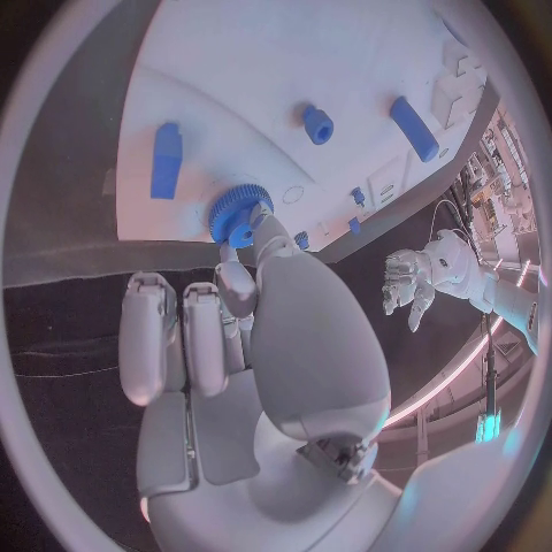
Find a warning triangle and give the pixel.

Warning triangle not visible.

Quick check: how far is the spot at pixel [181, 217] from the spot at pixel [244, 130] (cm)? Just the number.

7.6

